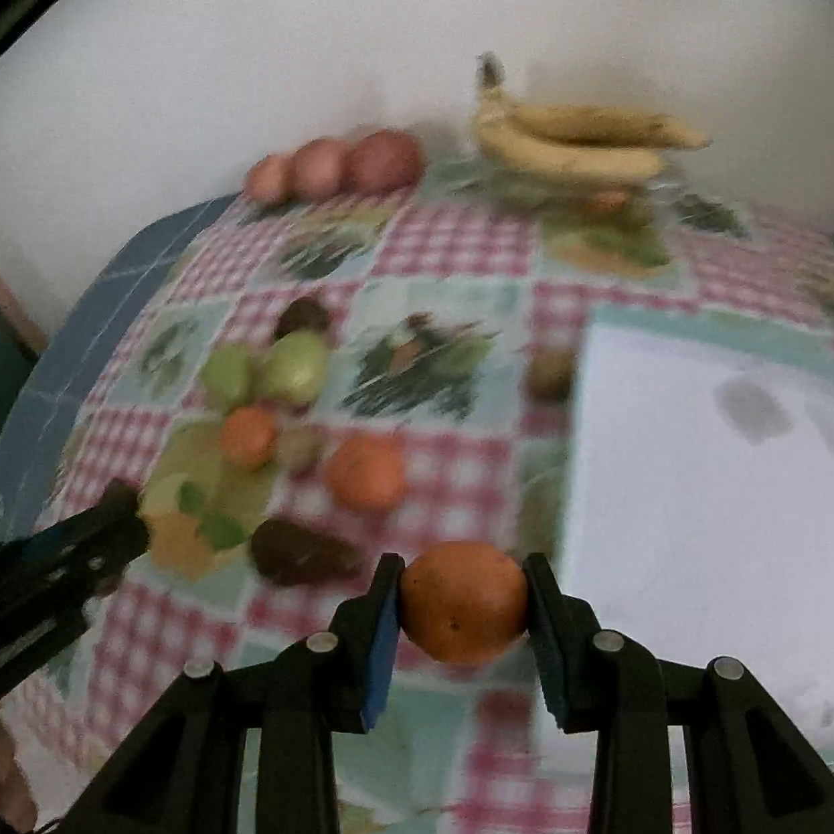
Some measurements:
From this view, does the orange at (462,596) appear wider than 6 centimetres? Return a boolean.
False
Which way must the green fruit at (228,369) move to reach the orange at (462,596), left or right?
Right.
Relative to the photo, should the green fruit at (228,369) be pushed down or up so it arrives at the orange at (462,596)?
Down.
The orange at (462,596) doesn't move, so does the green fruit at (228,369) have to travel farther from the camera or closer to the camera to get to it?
Closer.
